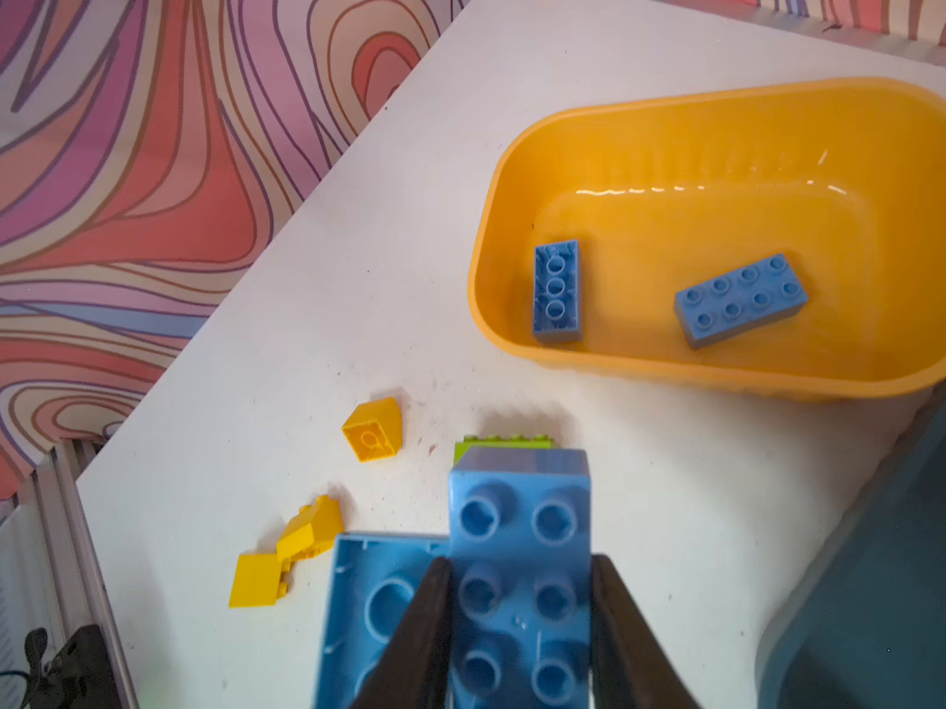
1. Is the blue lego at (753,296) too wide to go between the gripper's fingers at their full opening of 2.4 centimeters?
Yes.
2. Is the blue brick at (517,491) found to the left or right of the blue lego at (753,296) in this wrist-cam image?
Left.
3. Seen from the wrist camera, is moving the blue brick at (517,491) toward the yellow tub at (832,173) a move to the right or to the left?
Right.
